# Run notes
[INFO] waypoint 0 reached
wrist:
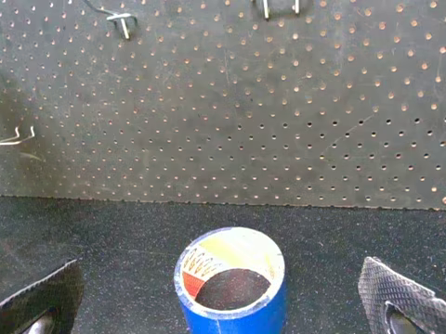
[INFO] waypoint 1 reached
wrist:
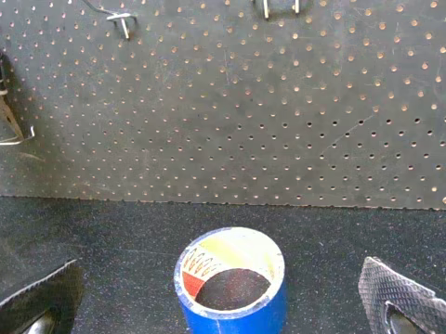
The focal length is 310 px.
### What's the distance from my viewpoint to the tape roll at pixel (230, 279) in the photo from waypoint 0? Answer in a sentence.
I'd say 287 millimetres.

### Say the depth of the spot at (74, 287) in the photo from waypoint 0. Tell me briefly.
Somewhere near 91 millimetres.

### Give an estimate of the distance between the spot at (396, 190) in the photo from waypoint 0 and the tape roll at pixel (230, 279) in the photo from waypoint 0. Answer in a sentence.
I'd say 208 millimetres.

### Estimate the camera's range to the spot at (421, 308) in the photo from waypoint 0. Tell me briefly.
71 millimetres or so.

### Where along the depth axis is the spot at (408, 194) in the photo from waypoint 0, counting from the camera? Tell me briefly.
335 millimetres, roughly.

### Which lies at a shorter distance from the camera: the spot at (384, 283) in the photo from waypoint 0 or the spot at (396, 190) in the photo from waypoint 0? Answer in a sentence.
The spot at (384, 283) in the photo from waypoint 0 is closer.

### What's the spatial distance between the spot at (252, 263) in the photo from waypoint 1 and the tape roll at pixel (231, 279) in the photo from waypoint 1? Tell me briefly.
Roughly 24 millimetres in a straight line.

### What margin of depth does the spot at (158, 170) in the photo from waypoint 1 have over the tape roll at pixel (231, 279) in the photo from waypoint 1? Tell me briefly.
122 millimetres.

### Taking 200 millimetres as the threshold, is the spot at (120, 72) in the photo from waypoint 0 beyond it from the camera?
Yes

